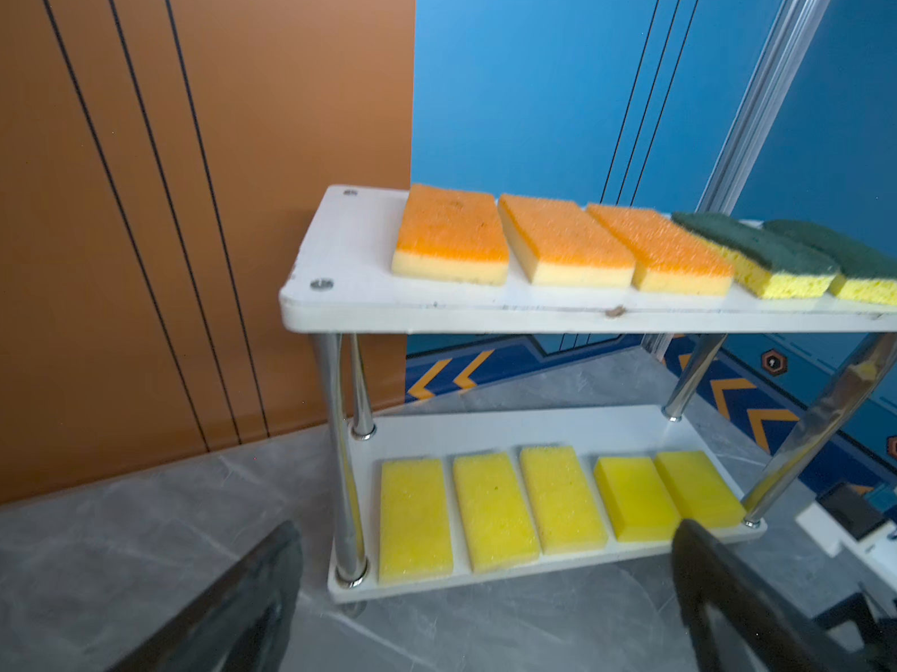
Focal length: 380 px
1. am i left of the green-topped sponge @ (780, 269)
yes
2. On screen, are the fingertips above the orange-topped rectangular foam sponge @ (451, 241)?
No.
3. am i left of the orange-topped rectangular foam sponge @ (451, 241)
no
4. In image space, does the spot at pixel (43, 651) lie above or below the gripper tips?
In the picture, the spot at pixel (43, 651) is below the gripper tips.
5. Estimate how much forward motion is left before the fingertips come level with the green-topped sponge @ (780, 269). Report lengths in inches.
Looks like 7.5 in.
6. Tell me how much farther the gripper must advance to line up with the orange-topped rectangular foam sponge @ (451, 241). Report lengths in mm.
167 mm along the approach axis.
